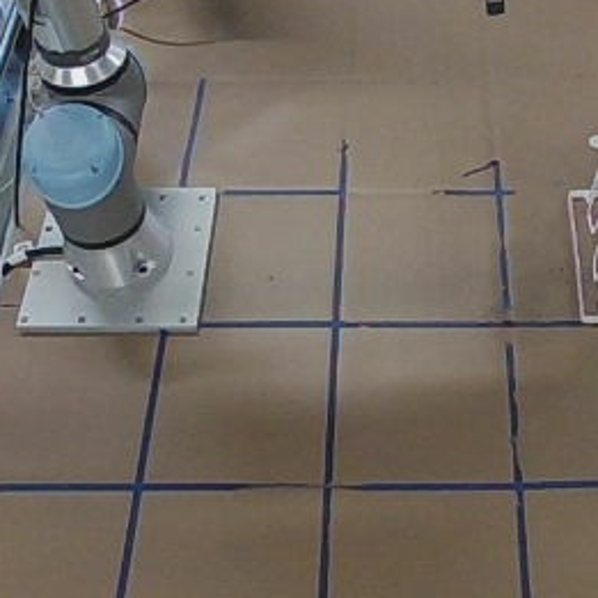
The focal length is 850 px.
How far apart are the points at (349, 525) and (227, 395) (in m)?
0.249
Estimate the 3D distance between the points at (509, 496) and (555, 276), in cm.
34.6
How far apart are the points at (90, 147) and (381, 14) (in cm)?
68.1
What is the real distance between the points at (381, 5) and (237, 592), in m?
1.055
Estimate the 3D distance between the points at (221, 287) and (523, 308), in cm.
43.3
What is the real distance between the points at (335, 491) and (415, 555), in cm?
12.9
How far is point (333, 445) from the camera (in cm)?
109.1
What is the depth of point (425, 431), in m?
1.100
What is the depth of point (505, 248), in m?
1.245
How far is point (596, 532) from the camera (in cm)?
103.1
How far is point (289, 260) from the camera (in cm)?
123.7
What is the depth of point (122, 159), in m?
1.049
